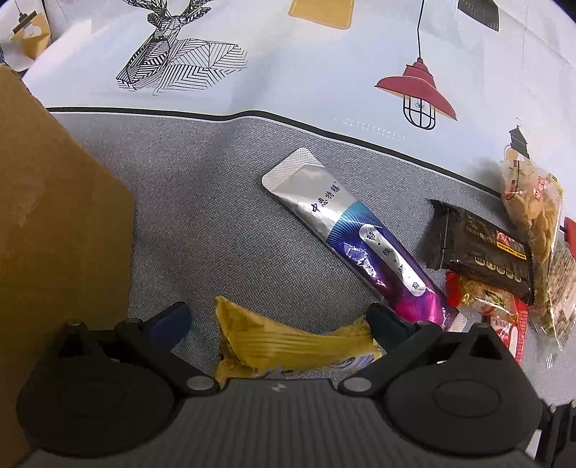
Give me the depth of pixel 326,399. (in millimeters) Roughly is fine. Roughly 52 mm.
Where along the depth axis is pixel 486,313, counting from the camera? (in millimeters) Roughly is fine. Roughly 139 mm.
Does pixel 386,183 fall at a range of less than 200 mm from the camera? Yes.
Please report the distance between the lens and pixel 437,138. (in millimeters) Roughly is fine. Roughly 173 mm.
